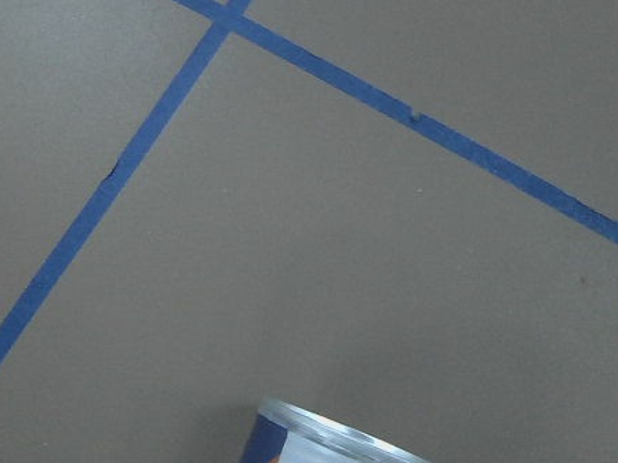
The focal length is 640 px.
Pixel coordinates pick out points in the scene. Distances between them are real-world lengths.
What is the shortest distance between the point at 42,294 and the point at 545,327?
0.220 meters

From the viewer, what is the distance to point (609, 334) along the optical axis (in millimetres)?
288

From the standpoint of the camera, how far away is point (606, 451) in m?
0.278

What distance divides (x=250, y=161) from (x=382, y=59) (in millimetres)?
82

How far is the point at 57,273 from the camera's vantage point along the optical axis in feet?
0.913

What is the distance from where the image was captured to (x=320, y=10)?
0.314 metres

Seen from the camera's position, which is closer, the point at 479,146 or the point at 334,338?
the point at 334,338

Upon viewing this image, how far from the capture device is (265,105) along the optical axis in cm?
30.2

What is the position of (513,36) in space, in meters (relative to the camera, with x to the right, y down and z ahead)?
(0.099, -0.095, 0.317)

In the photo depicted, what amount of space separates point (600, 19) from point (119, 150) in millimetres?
242

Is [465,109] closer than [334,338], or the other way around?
[334,338]

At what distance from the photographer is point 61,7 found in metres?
0.306

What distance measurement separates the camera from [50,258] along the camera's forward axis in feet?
0.916

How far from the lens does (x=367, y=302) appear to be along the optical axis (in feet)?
0.933

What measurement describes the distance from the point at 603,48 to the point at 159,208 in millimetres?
226

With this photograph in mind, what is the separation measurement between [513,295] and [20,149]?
0.234m

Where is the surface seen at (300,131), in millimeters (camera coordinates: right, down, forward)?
(-4, -47, 300)

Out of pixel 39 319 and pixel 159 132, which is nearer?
pixel 39 319

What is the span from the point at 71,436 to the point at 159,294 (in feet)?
0.226

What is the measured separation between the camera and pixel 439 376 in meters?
0.279

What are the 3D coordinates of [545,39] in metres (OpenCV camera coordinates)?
(0.114, -0.094, 0.318)
